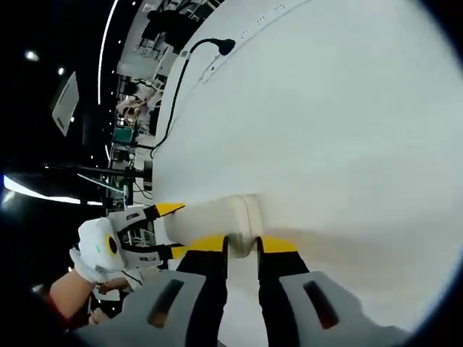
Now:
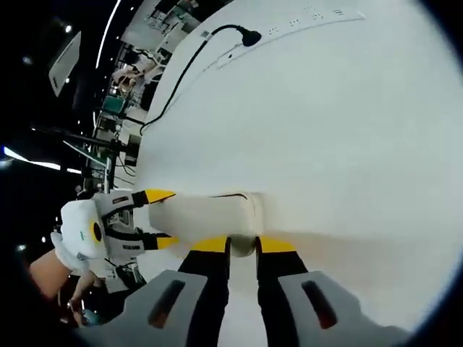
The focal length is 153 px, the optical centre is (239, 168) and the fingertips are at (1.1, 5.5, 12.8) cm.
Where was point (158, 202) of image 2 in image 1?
[169, 214]
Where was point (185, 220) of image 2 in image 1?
[193, 228]
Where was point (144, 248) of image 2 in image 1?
[159, 258]
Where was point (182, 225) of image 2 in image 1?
[191, 232]
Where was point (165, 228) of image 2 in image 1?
[177, 238]
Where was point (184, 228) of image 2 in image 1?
[193, 235]
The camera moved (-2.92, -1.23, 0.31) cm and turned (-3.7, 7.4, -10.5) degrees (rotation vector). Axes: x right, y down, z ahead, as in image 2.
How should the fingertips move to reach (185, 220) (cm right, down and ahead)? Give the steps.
Same point in image 1: (193, 228)
Lens distortion: small
Without the rotation = (193, 228) rotated by (3.7, -7.4, 10.5) degrees = (162, 208)
Parallax in x = 162 - 185 = -23 px
Pixels from centre = 162 - 239 = -77 px
Depth = (focal length * move right - pixels from centre * move ahead) / parallax = (153 * (-2.92) - (-77) * 0.31) / (-23) = (-446.76 - (-23.87)) / (-23) = -422.89 / (-23) = 18.4 cm
Right of the camera: about -7.0 cm
Down from the camera: about 6.8 cm
Offset = (right, down, depth) - fingertips = (-7.0, 6.8, 18.4) - (1.1, 5.5, 12.8) = (-8.1, 1.3, 5.6) cm
Between the fingers? no
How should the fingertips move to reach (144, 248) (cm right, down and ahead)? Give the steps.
Same point in image 1: (159, 258)
Lens distortion: noticeable, but triangulation still works here
Without the rotation = (159, 258) rotated by (3.7, -7.4, 10.5) degrees = (120, 234)
Parallax in x = 120 - 144 = -24 px
Pixels from centre = 120 - 239 = -119 px
Depth = (focal length * move right - pixels from centre * move ahead) / parallax = (153 * (-2.92) - (-119) * 0.31) / (-24) = (-446.76 - (-36.89)) / (-24) = -409.87 / (-24) = 17.1 cm
Right of the camera: about -14.0 cm
Down from the camera: about 11.8 cm
Offset = (right, down, depth) - fingertips = (-14.0, 11.8, 17.1) - (1.1, 5.5, 12.8) = (-15.1, 6.3, 4.3) cm
Between the fingers? no
